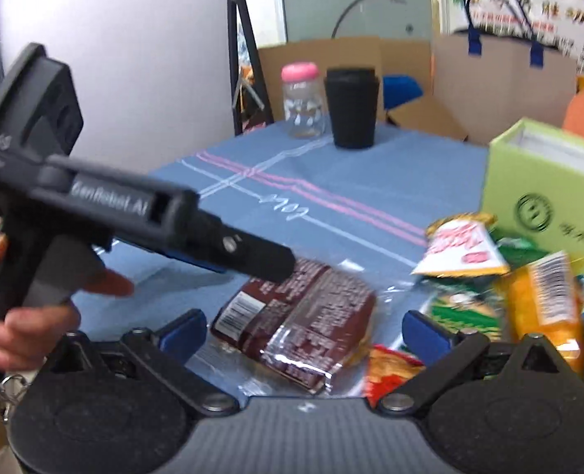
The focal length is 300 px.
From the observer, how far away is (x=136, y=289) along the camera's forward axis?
0.24 meters

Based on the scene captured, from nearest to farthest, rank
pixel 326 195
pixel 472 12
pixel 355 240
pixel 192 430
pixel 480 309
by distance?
1. pixel 192 430
2. pixel 480 309
3. pixel 355 240
4. pixel 326 195
5. pixel 472 12

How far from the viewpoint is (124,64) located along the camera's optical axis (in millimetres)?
517

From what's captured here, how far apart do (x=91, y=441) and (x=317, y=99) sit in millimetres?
517

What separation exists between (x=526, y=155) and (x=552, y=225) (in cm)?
6.3

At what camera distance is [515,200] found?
7.99 inches

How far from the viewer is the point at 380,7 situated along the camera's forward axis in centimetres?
93.4

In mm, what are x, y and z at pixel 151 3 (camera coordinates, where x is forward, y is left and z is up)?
(472, 319, 511)

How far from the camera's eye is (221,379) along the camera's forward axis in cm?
16.2

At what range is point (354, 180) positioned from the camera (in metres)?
0.36

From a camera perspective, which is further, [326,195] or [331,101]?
[331,101]

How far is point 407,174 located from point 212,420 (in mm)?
370

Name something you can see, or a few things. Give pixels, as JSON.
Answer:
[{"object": "red-and-yellow packet", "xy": [390, 367]}]

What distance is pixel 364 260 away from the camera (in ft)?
0.79

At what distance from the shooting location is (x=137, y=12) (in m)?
0.47

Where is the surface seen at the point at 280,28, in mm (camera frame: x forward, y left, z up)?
(1327, 77, 1085)

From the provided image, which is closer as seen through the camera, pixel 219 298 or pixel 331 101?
pixel 219 298

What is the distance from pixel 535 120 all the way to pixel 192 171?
0.82 m
